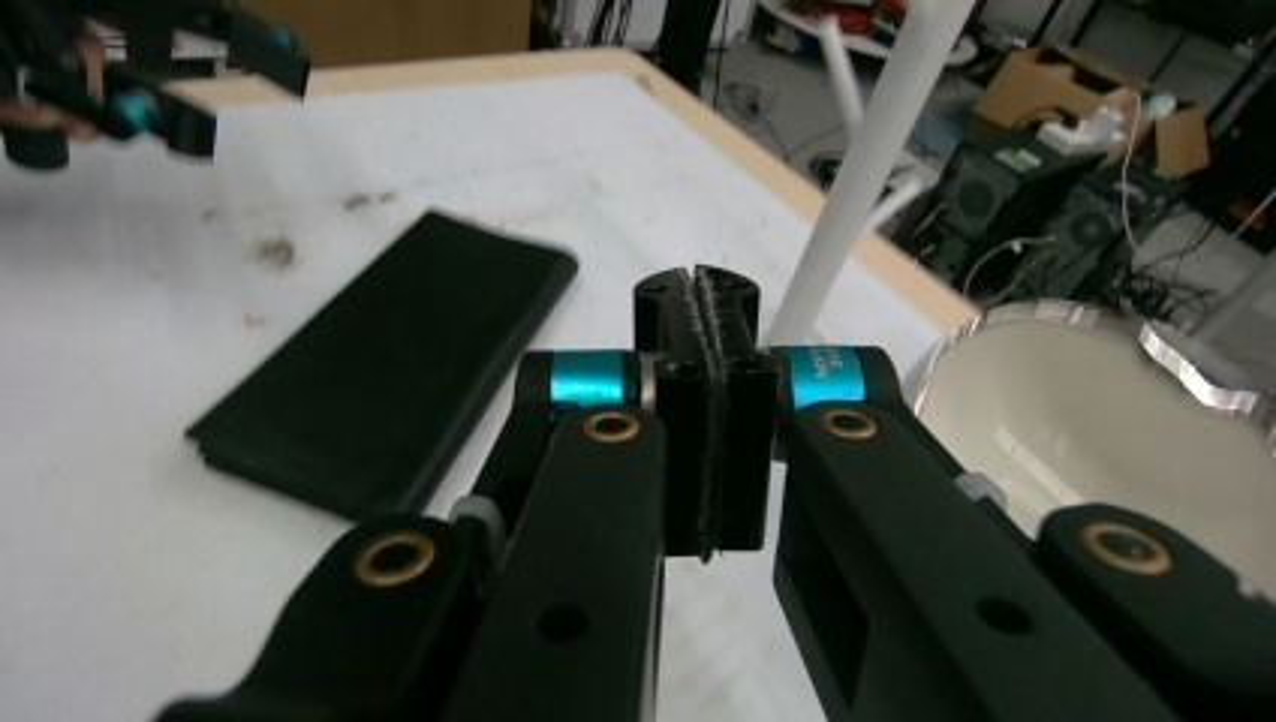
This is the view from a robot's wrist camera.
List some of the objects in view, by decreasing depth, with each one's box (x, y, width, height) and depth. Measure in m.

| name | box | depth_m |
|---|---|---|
| cardboard box | [972, 48, 238, 129] | 2.258 |
| black rectangular case | [187, 214, 391, 306] | 0.270 |
| white pole | [767, 0, 205, 346] | 0.230 |

